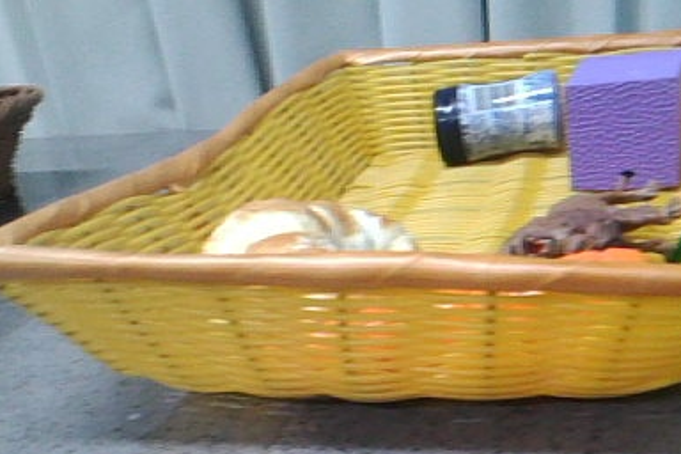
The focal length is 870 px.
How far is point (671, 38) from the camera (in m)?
0.556
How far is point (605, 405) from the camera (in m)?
0.306
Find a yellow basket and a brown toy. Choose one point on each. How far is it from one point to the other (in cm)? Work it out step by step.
Yellow basket: pixel (454, 321), depth: about 25.9 cm
Brown toy: pixel (587, 220), depth: about 36.6 cm
Difference across the image: about 7.3 cm
Depth difference = 36.6 - 25.9 = 10.7 cm
Total distance = sqrt(difference across the image^2 + depth difference^2) = sqrt(7.3^2 + 10.7^2) = 13.0 cm
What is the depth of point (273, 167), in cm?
49.1
